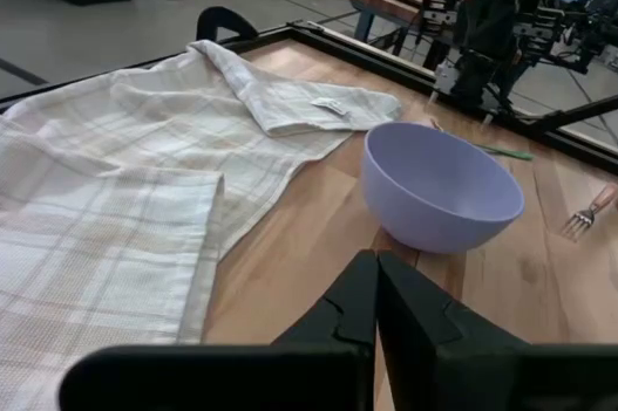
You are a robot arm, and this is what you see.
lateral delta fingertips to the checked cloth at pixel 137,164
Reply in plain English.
I'd say 19.2 cm to the left.

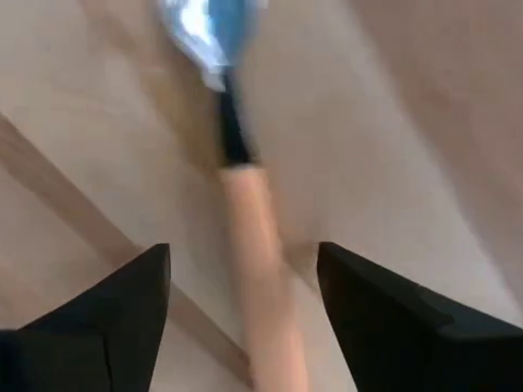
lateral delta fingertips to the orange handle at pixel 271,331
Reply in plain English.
I'd say 1.0 cm to the right.

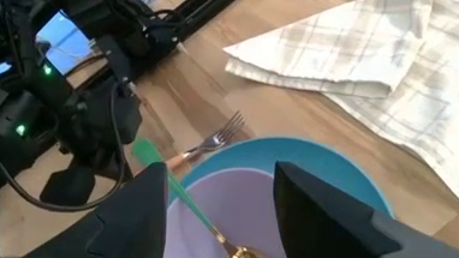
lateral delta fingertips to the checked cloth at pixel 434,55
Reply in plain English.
I'd say 25.7 cm to the right.

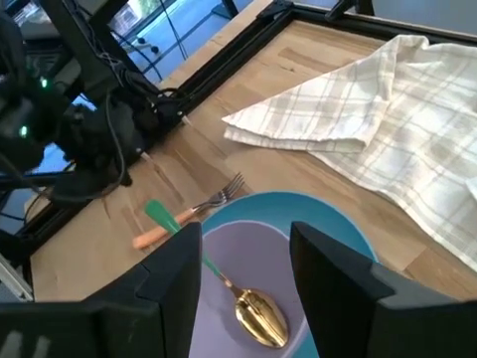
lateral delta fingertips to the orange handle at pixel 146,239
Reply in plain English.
I'd say 12.6 cm to the left.

